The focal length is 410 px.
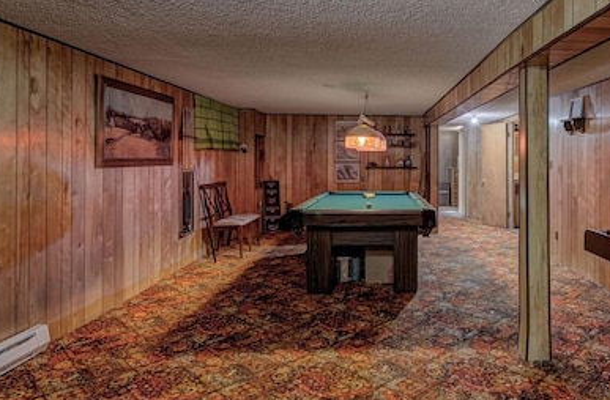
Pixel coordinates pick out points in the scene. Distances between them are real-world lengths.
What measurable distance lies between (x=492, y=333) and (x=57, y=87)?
3852mm

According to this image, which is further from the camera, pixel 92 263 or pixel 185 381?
pixel 92 263

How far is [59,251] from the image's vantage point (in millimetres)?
3625

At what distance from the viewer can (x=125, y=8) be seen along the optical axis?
2.64 m

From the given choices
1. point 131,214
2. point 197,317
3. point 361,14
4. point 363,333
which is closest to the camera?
point 361,14

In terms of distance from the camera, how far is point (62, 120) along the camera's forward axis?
3.58 meters

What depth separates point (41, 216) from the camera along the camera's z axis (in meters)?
3.45

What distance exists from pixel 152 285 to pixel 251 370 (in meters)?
2.42

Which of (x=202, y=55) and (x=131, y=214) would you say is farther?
(x=131, y=214)

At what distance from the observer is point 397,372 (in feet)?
8.47

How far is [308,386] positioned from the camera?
2.52 meters

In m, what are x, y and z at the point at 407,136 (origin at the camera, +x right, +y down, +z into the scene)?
(2.06, -1.26, 7.76)

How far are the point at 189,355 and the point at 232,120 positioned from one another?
15.0 ft

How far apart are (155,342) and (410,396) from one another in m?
1.97

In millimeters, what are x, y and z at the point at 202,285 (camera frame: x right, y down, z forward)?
(-1042, 916, 4785)

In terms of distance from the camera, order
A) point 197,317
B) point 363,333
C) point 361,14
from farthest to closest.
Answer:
point 197,317, point 363,333, point 361,14

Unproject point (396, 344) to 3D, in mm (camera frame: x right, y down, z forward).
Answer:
(692, 1052, 2979)

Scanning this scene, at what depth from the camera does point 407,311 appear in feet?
11.9

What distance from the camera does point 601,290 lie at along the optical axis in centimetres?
377

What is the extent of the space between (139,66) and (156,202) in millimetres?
1490

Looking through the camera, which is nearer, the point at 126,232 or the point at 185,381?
the point at 185,381

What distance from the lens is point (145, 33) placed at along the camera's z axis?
3.12 m

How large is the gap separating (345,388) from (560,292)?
2735mm
